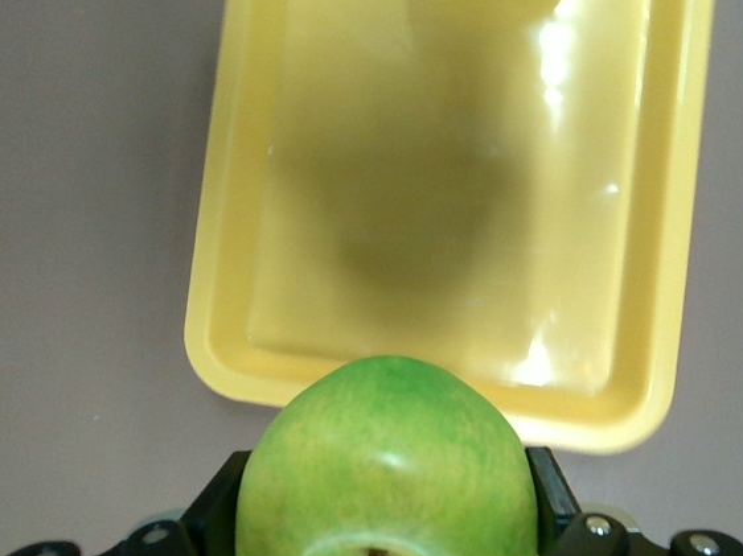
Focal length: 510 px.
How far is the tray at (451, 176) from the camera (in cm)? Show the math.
True span ≈ 26.1 cm
Opposite edges: (206, 160), (691, 209)
Span in pixels = √((691 − 206)² + (209 − 160)²) = 487 px
Depth = focal length × true span ÷ span in pixels = 510 × 26.1 ÷ 487 = 27.3 cm
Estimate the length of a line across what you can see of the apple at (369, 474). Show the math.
True span ≈ 7.0 cm
Opposite edges: (243, 474), (529, 474)
Span in pixels = 529 − 243 = 286 px
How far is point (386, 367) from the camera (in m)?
0.136
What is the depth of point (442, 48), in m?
0.305
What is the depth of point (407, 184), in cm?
30.2
